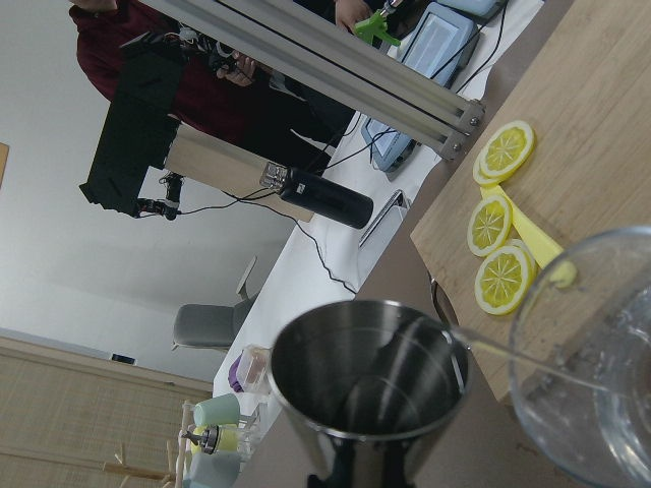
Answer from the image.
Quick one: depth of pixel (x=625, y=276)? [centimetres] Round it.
13
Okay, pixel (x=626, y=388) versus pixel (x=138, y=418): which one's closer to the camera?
pixel (x=626, y=388)
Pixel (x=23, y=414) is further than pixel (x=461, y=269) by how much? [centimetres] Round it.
137
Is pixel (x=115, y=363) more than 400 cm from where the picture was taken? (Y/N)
N
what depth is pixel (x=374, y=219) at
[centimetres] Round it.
88
